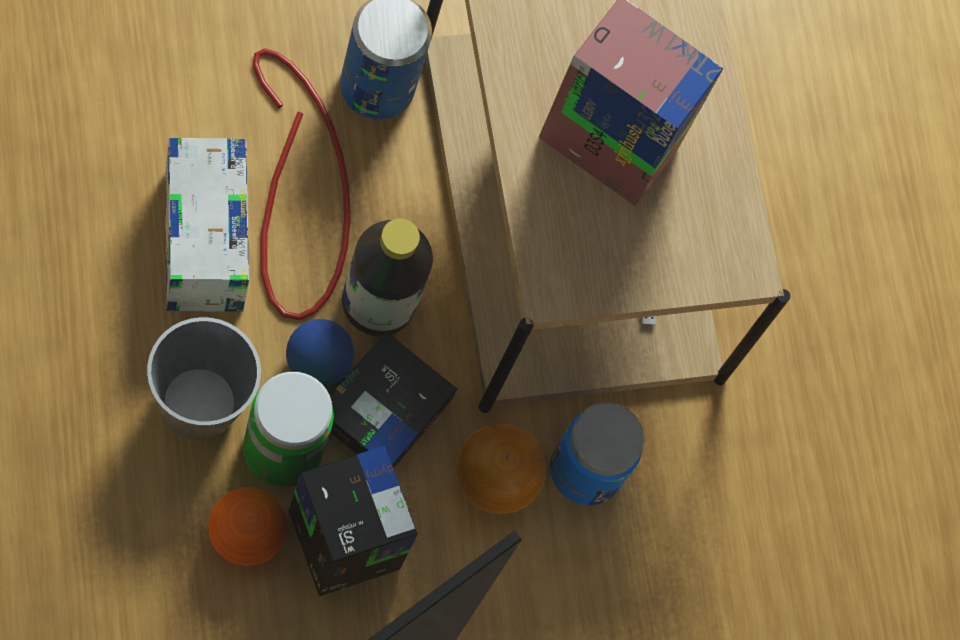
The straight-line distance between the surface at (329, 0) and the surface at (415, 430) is 1.3 ft.
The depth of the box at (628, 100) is 6.4 ft.
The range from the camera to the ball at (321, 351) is 7.1 ft.
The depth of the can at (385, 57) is 7.2 ft.
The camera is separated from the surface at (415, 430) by 7.2 ft.
